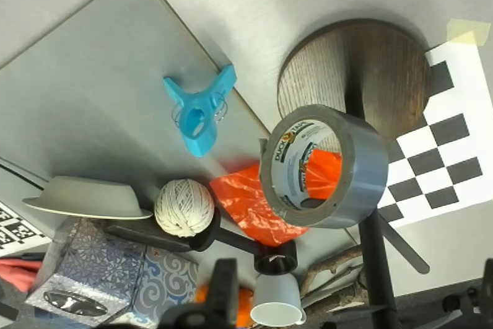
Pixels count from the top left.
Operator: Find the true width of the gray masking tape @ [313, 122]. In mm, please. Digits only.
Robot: 113
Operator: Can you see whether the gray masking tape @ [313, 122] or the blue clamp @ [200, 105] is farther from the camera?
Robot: blue clamp
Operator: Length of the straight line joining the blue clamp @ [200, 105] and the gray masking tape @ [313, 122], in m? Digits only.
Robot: 0.137
